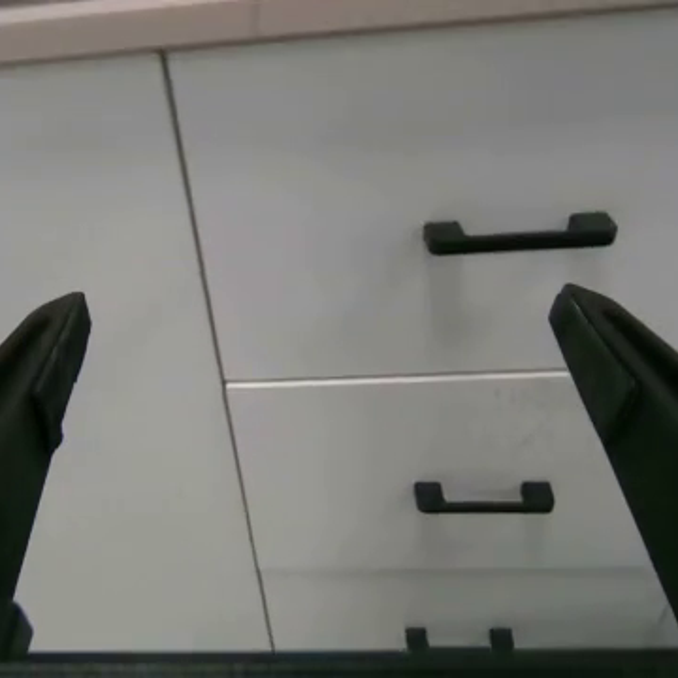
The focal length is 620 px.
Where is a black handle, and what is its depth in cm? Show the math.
Position in the image: (590, 232)
Edge pixels: (424, 239), (616, 228)
Apparent size = √((616 − 424)² + (239 − 228)²) = 192 px
Actual size ≈ 10.5 cm
Depth = focal length × actual size / apparent size = 620 × 10.5 / 192 = 33.9 cm
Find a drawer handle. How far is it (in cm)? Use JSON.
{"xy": [535, 501], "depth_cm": 46.4}
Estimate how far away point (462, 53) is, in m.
0.308
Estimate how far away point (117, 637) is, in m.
0.611
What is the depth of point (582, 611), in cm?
56.6
